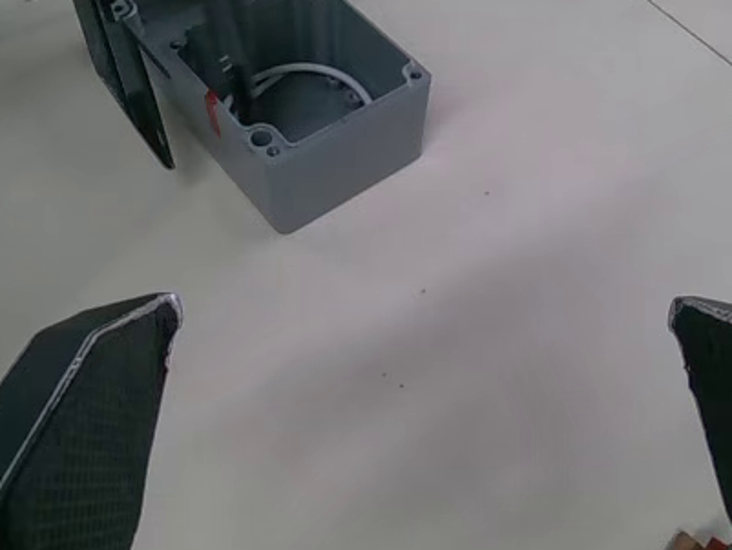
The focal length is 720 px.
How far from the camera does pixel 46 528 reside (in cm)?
6.6

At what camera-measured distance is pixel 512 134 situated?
288 mm

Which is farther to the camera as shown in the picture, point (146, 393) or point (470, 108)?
point (470, 108)

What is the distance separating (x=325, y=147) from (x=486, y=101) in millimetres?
95

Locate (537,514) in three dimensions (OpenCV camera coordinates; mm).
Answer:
(49, 69, 203)

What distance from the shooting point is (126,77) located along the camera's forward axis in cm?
24.4

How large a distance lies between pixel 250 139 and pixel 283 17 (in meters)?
0.07

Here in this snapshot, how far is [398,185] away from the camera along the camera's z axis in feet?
0.90

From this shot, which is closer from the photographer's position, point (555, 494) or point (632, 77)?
point (555, 494)

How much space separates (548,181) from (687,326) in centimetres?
18.1

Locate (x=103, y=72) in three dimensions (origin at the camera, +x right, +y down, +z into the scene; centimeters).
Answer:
(-9.3, -7.2, 25.4)

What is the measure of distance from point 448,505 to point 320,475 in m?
0.04

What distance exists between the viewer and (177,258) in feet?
0.85

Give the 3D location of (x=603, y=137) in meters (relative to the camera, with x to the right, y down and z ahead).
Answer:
(0.095, -0.055, 0.285)

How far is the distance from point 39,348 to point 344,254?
0.593 feet

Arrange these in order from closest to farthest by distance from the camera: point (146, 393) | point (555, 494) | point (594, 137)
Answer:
point (146, 393)
point (555, 494)
point (594, 137)

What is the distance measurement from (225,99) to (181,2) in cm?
3.8

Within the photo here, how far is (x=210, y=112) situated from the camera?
24.5 centimetres

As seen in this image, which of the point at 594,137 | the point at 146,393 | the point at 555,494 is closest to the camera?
the point at 146,393

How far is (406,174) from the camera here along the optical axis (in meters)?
0.28

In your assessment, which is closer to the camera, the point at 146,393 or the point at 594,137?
the point at 146,393

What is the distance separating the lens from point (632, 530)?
19.9 cm

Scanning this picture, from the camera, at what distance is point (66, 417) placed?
7.0cm
